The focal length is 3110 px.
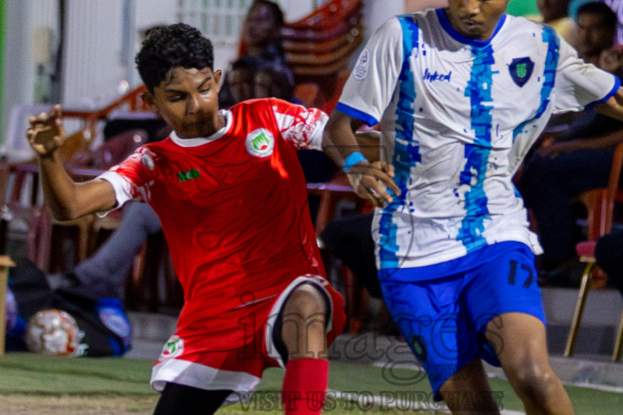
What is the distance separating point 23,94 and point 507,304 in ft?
78.0

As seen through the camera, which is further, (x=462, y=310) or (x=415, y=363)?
(x=415, y=363)

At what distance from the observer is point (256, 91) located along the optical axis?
2238 cm

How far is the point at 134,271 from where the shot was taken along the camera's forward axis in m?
24.7

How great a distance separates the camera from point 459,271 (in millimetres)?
7657

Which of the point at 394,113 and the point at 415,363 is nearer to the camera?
the point at 394,113

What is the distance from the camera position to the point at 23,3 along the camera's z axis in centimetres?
3118

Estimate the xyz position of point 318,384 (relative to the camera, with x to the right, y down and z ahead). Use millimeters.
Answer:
(19, 448, 7868)

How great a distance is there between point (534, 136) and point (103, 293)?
14.2 metres

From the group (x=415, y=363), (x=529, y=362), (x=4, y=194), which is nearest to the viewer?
(x=529, y=362)

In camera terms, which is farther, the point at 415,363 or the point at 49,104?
the point at 49,104

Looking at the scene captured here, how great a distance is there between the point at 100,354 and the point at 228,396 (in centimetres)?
1295

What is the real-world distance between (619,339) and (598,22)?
2.84 metres

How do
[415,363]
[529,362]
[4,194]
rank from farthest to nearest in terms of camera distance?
[4,194] > [415,363] > [529,362]

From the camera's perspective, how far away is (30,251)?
25046 millimetres

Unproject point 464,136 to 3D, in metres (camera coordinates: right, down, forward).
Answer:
(0.38, -0.18, 7.81)

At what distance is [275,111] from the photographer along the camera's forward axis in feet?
27.8

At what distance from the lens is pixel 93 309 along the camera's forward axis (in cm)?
2137

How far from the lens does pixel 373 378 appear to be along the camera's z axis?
1902 centimetres

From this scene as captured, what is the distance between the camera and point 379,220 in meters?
7.89

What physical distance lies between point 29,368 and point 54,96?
12.0 metres

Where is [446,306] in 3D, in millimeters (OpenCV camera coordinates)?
(330, 243, 7613)

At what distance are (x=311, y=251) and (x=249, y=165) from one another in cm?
33
